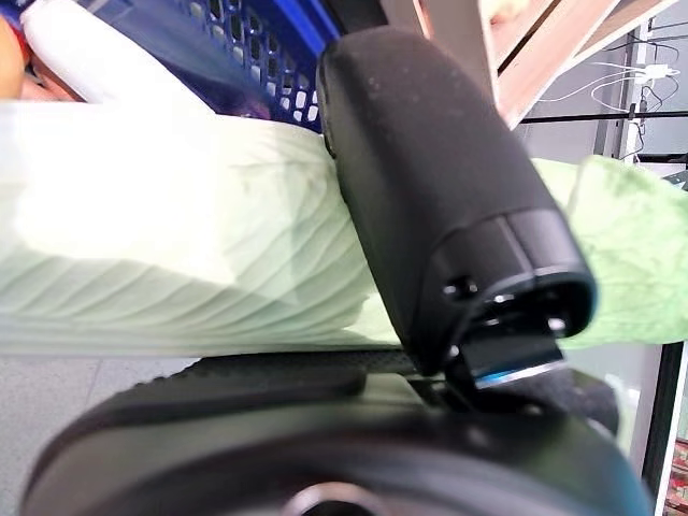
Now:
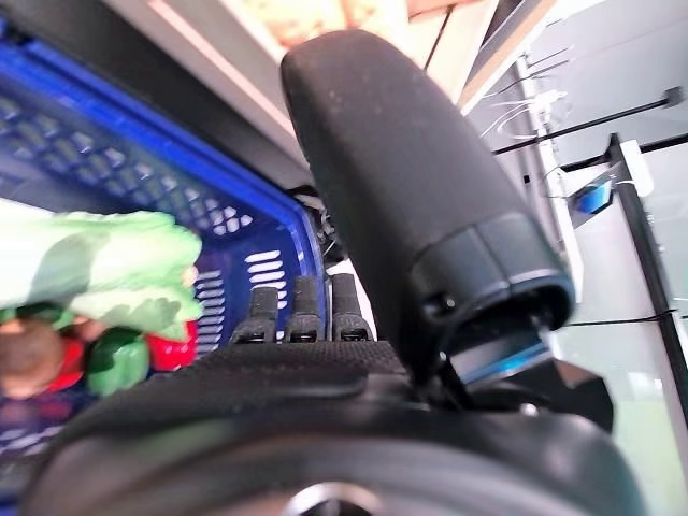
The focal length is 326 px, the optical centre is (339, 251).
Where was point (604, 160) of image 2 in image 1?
[684, 160]
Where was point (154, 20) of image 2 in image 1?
out of view
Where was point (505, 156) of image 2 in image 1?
[586, 125]
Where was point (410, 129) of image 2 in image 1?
moved
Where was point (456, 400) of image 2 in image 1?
on the gripper
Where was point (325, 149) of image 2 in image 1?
on the gripper
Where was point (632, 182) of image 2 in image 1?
out of view
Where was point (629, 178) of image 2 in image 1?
out of view
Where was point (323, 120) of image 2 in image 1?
on the gripper
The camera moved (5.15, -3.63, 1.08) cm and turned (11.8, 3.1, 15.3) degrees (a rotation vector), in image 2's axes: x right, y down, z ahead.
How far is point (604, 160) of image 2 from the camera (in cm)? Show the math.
In image 1: (684, 160)
Lens distortion: small
With the camera's turn undone = (684, 160) rotated by (-11.8, -3.1, -15.3) degrees = (607, 156)
Shift in y = 156 − 160 = -4 px, too small to triangulate
Depth by eye ≈ 160.6 cm
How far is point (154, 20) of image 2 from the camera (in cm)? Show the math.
In image 1: out of view, so can't triangulate
Depth by eye ≈ 25.1 cm
